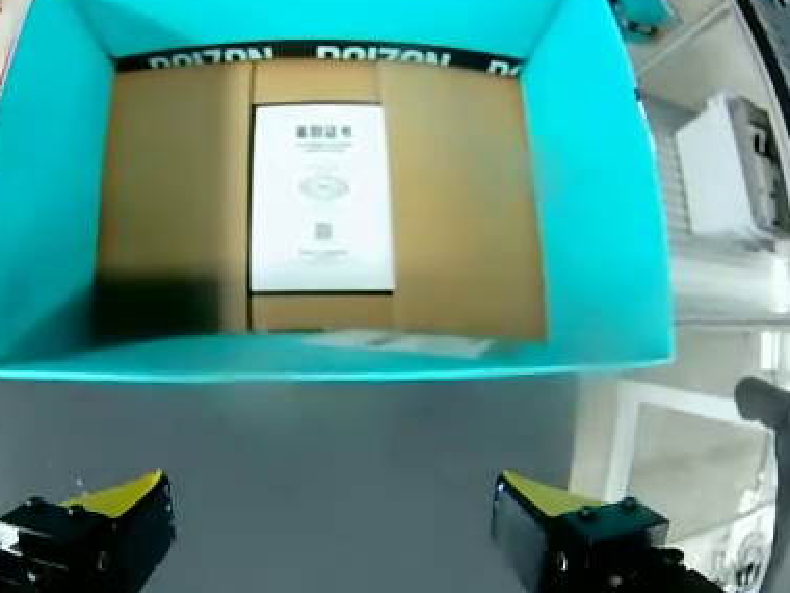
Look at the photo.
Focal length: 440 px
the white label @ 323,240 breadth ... 11.2 centimeters
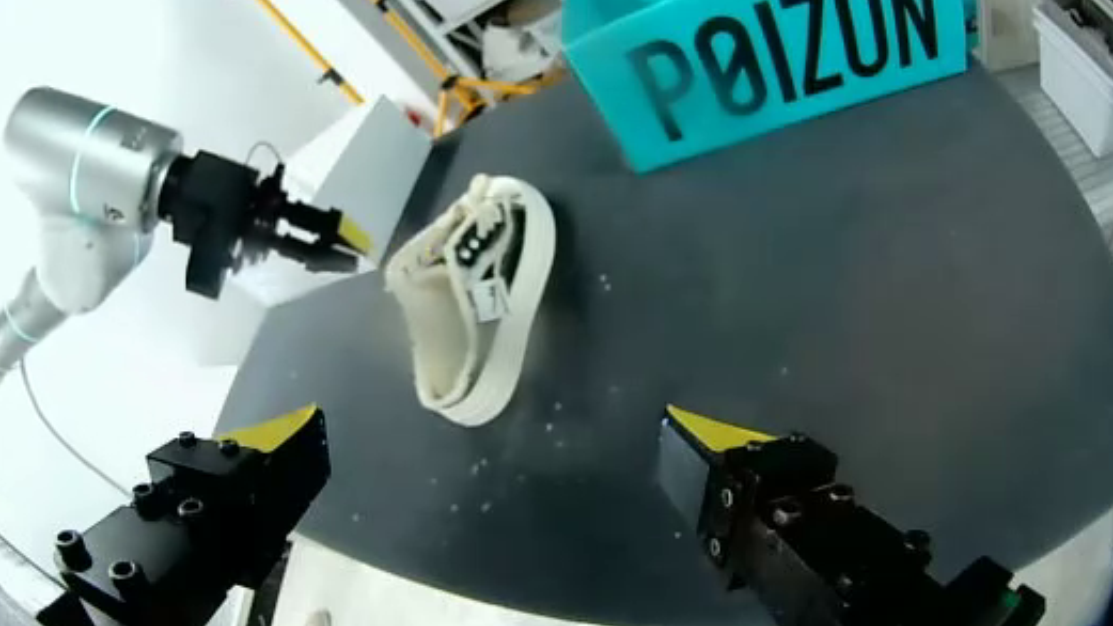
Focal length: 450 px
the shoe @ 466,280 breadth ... 14.0 centimeters
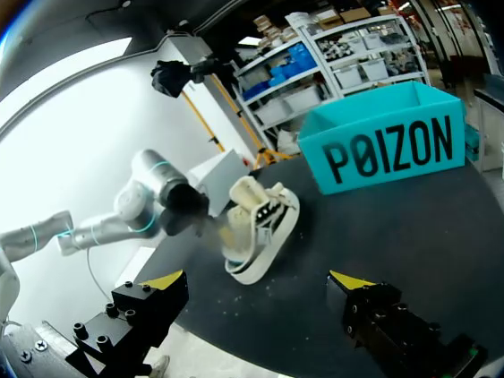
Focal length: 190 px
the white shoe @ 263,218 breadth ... 12.5 centimeters
